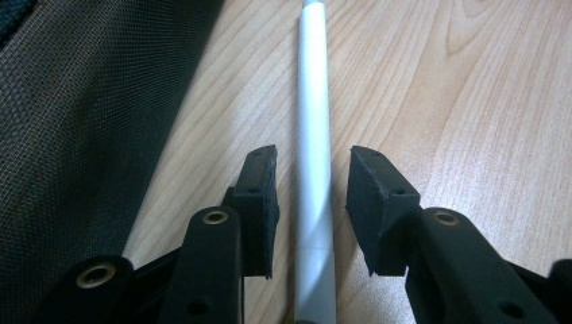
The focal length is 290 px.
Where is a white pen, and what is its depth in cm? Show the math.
Position in the image: (313, 135)
Endpoints: (297, 162), (329, 162)
Size in the image = 329 - 297 = 32 px
Real size ~ 1.2 cm
Depth = focal length * real size / size in the image = 290 * 1.2 / 32 = 10.9 cm
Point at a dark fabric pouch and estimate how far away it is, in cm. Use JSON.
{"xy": [87, 135], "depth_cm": 8.0}
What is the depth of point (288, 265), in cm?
10.2
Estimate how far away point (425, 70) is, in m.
0.14
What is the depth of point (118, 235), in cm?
9.9
